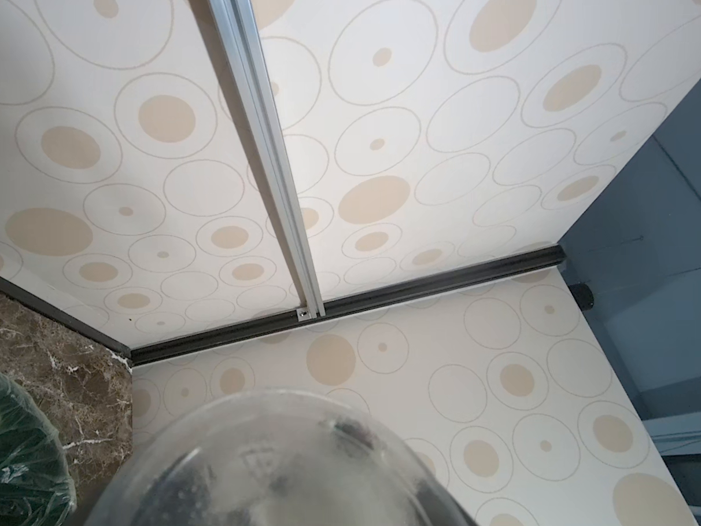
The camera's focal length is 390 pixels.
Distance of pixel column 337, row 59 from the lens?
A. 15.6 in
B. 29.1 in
A
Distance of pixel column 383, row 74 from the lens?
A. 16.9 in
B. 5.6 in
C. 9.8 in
A
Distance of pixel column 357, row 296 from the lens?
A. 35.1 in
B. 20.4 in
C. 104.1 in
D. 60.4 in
A
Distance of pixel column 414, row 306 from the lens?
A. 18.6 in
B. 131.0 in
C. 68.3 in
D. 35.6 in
D
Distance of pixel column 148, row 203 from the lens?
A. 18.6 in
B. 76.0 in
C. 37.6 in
A
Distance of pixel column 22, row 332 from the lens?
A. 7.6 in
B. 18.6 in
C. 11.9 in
B
